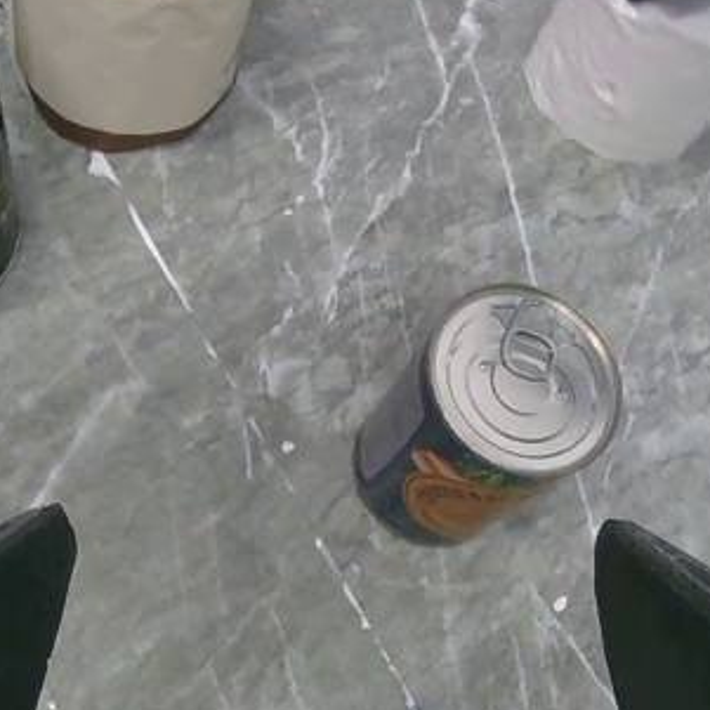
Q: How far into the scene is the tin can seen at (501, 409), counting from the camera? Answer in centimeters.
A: ~32.4 cm
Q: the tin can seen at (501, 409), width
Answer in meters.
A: ~0.068 m
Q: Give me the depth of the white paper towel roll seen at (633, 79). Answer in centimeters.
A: ~47.2 cm
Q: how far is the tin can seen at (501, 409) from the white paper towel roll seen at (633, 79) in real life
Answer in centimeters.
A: ~24.5 cm
